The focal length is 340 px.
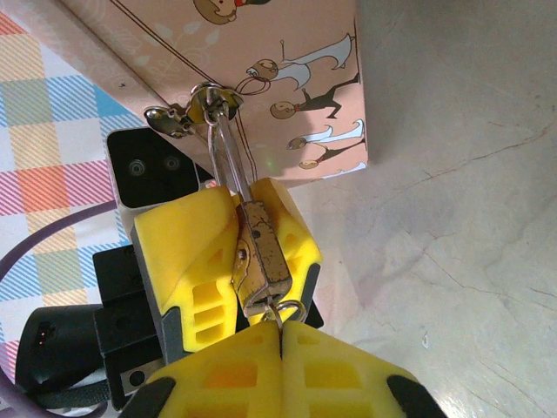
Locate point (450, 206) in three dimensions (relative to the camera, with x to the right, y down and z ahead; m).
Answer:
(0.077, -0.002, 0.150)

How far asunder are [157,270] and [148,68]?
0.062 metres

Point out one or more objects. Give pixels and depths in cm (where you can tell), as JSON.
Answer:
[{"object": "padlock", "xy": [261, 252], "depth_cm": 9.2}, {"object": "key", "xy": [285, 310]}, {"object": "pink tin", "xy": [287, 35], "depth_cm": 10.2}]

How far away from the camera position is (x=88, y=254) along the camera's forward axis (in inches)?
27.89

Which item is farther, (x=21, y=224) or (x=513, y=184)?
(x=21, y=224)

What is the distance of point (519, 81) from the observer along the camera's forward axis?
107 mm

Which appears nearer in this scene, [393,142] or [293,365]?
[293,365]

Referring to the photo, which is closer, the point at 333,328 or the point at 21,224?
the point at 333,328

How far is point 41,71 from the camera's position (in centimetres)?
68.0

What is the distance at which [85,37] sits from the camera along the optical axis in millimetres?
90

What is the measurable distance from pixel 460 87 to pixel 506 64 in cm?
2.2

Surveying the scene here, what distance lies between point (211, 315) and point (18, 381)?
0.483ft

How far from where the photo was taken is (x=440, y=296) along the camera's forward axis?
167 mm

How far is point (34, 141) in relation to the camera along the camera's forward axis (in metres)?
0.686

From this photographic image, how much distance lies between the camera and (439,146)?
15.1cm

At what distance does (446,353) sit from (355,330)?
145mm

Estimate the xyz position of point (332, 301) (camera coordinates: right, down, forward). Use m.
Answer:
(0.063, 0.099, 0.371)

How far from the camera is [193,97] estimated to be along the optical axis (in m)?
0.119
